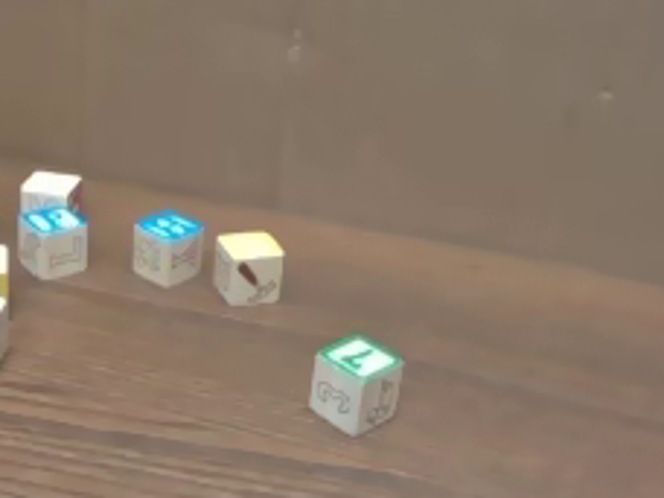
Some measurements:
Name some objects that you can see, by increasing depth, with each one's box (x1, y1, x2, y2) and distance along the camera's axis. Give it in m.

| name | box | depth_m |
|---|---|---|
| alphabet block | [309, 335, 405, 437] | 0.416 |
| alphabet block | [213, 233, 285, 306] | 0.517 |
| alphabet block | [134, 210, 204, 288] | 0.529 |
| alphabet block | [20, 207, 87, 280] | 0.531 |
| alphabet block | [20, 172, 82, 213] | 0.583 |

